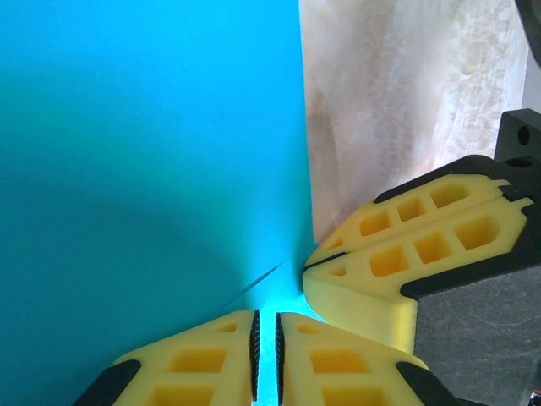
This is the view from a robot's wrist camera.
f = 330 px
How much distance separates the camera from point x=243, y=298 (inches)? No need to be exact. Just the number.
4
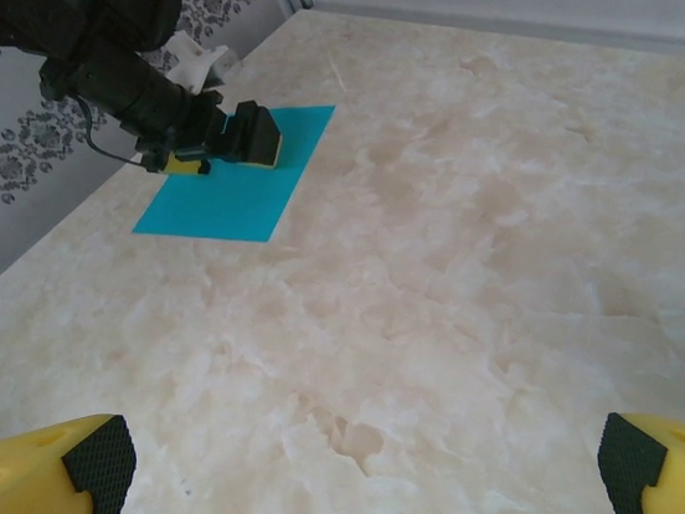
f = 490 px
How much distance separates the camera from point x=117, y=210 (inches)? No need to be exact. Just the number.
24
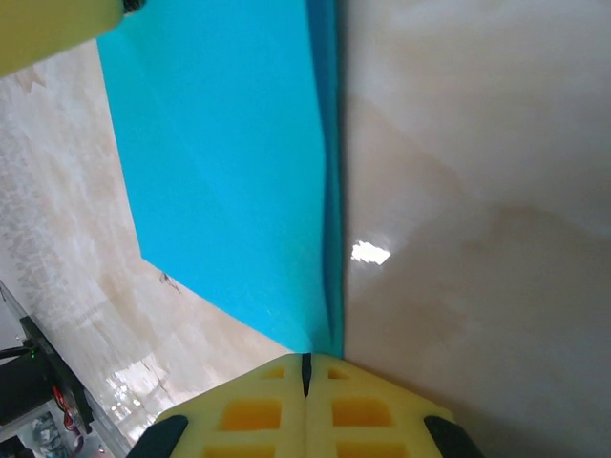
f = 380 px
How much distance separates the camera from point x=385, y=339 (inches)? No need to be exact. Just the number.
3
